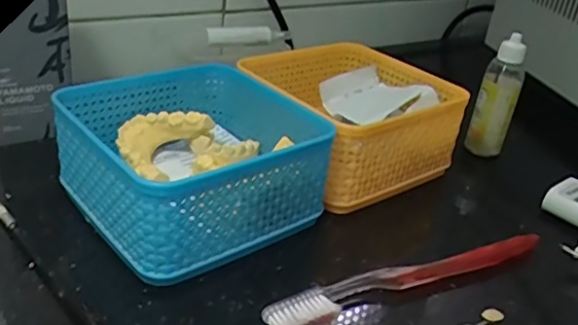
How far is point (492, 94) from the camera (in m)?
0.479
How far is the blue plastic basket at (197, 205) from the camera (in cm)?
35.7
